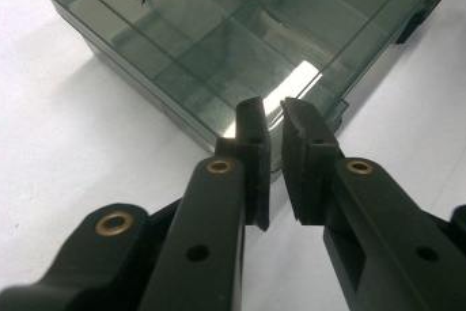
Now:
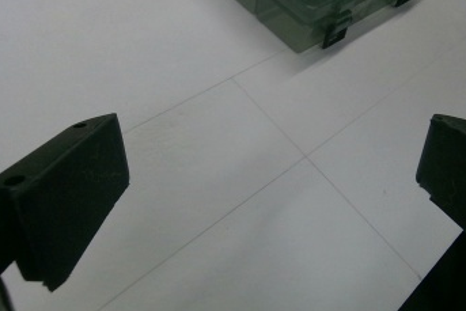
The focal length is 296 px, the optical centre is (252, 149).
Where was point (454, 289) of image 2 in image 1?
out of view
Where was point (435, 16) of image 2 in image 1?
[454, 44]
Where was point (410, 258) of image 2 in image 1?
out of view
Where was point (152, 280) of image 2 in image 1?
out of view
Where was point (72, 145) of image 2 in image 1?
on the gripper
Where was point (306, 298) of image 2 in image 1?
out of view
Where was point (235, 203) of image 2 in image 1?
out of view
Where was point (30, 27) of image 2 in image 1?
out of view
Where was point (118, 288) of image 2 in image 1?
out of view
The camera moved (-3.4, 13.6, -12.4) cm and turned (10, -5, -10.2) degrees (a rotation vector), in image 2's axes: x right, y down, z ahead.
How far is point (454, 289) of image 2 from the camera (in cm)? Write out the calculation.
In image 1: out of view, so can't triangulate
Depth by eye ≈ 18.3 cm
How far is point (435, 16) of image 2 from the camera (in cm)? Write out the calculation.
In image 1: (454, 44)
Lens distortion: small
With the camera's turn undone = (454, 44) rotated by (-10, 5, 10.2) degrees = (498, 134)
Parallax in y = 134 - 16 = 118 px
Pixels from centre = 134 - 149 = -15 px
Depth = (focal length × move down - pixels from centre × move ahead) / parallax = (296 × 13.6 - (-15) × (-12.4)) / 118 = (4025.6 - 186) / 118 = 3839.6 / 118 = 32.5 cm
